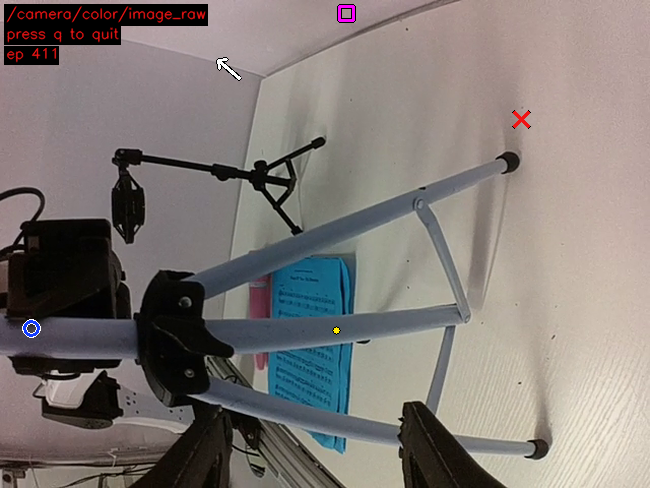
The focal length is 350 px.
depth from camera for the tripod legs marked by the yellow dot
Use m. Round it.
around 0.21 m
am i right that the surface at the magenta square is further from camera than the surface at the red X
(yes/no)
yes
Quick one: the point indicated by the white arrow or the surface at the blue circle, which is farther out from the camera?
the point indicated by the white arrow
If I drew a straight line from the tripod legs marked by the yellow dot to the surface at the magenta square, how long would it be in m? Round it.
around 0.51 m
